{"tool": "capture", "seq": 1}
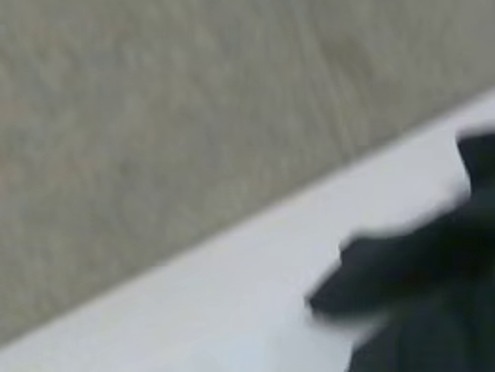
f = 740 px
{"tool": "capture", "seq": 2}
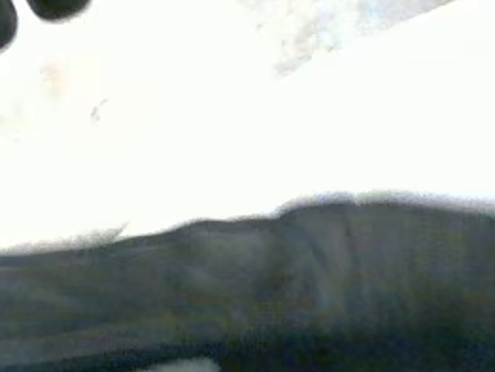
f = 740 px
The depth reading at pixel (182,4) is 0.818 m.
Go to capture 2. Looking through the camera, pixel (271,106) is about 0.794 m away.
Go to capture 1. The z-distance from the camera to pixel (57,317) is 0.704 m.
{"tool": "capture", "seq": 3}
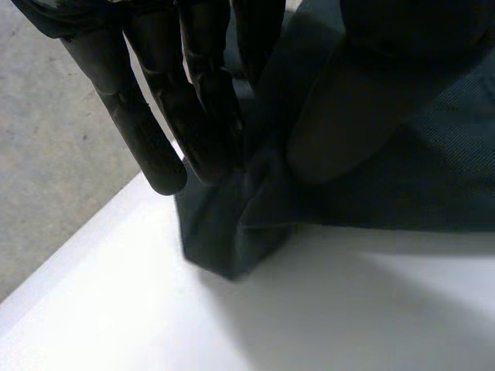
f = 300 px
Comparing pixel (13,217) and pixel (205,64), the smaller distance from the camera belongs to pixel (205,64).
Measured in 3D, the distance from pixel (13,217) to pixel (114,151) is 0.178 m.
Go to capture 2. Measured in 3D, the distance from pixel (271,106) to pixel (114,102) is 0.168 m.
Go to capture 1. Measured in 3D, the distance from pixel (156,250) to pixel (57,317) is 0.111 m.
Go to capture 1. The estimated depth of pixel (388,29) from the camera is 0.724 m.
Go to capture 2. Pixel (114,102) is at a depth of 0.744 m.
